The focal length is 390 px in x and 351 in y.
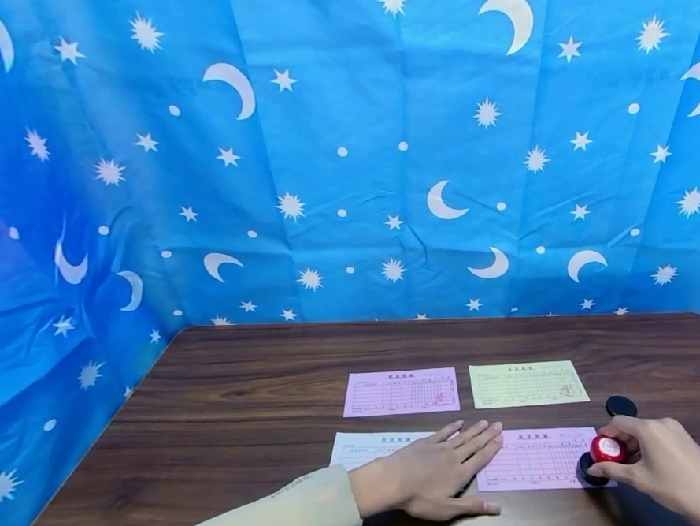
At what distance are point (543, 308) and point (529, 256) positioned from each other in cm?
13.3

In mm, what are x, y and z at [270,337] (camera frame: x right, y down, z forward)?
(-142, 154, 766)

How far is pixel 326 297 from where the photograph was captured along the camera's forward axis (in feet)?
2.398

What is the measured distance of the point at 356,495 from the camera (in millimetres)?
388

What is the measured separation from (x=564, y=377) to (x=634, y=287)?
232mm

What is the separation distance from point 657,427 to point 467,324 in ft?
1.303

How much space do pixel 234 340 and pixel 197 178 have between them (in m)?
0.326

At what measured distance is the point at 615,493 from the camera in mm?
408

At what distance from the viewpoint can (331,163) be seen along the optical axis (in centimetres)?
59.6

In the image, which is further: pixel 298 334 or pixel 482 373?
pixel 298 334

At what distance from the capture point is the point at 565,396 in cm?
52.7

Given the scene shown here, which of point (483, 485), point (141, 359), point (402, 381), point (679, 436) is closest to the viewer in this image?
point (679, 436)

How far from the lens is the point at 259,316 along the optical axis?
77.8 cm

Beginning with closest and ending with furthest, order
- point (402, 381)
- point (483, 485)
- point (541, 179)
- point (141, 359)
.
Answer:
point (483, 485)
point (541, 179)
point (402, 381)
point (141, 359)

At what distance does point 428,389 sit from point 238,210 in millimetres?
430

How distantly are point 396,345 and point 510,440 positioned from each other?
0.858ft

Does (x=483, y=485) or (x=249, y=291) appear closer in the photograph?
(x=483, y=485)

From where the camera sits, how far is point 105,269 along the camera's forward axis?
26.02 inches

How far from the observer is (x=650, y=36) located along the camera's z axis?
425 millimetres

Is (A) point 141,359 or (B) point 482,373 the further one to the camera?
(A) point 141,359

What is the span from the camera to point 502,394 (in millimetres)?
552

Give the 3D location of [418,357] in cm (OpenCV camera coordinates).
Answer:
(11.6, 17.9, 65.4)

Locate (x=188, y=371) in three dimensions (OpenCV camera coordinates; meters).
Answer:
(-0.266, 0.203, 0.728)
